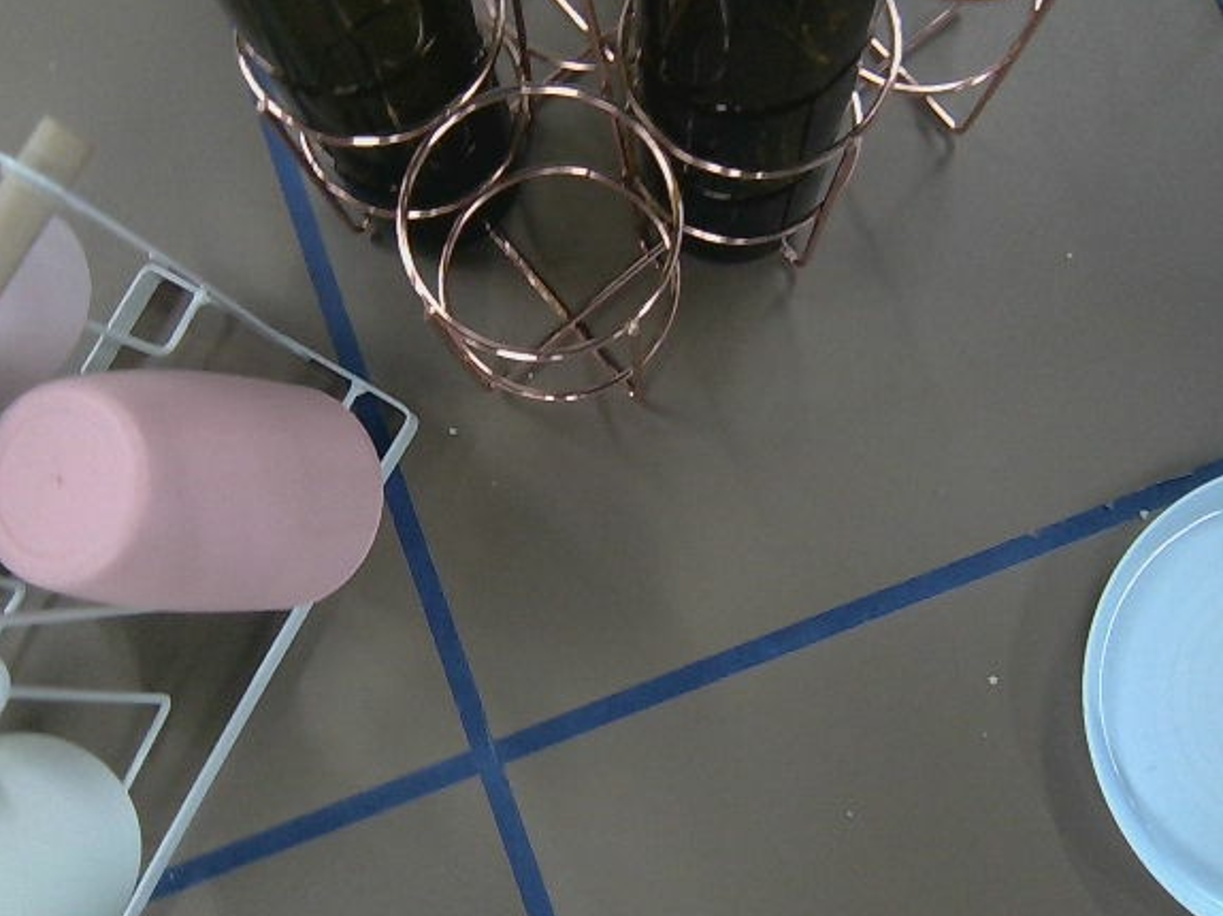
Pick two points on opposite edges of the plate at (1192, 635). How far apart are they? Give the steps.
True size ≈ 15.4 cm
Edge pixels: (1187, 495), (1187, 908)
Size in the image = 908 − 495 = 413 px
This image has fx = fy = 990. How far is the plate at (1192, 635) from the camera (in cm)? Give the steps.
Distance = focal length × true size / size in the image = 990 × 15.4 / 413 = 36.9 cm
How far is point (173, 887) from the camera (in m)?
0.387
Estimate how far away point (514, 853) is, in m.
0.385
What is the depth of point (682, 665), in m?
0.392
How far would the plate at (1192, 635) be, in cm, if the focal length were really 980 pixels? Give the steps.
Distance = focal length × true size / size in the image = 980 × 15.4 / 413 = 36.5 cm
